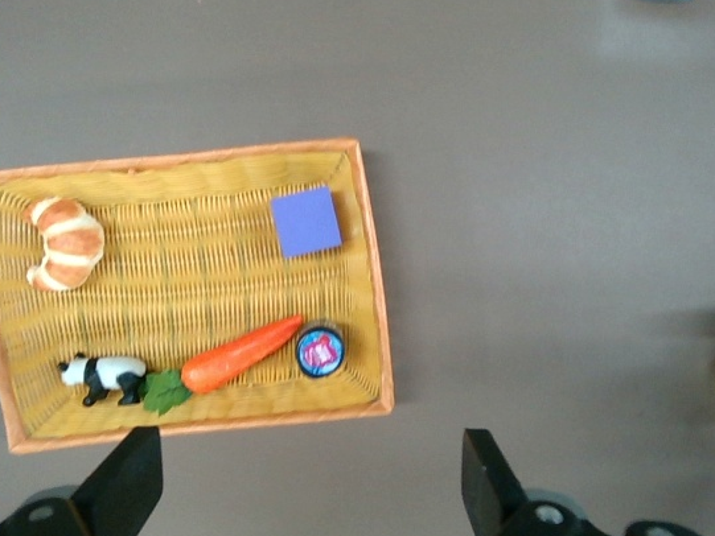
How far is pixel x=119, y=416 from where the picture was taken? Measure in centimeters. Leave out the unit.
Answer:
53.1
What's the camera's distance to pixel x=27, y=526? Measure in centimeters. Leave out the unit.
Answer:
9.8
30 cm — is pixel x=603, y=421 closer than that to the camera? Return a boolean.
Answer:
False
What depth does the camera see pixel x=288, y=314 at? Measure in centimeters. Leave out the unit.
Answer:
57.2
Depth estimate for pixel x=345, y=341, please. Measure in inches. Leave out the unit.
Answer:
22.6
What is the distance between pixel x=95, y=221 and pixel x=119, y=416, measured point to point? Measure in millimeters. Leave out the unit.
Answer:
208
